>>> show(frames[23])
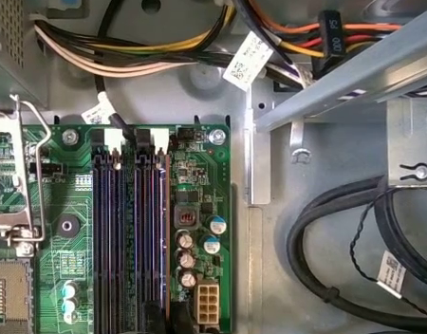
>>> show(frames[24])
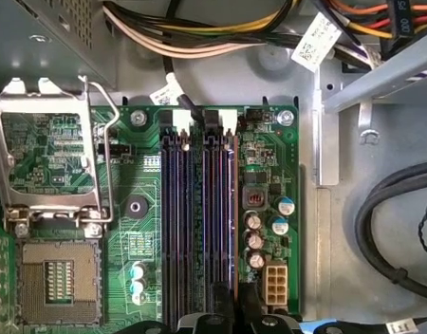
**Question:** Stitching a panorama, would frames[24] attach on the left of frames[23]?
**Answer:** yes

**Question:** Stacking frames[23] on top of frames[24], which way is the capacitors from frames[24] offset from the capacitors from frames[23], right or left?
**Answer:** right

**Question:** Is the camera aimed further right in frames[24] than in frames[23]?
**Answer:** no

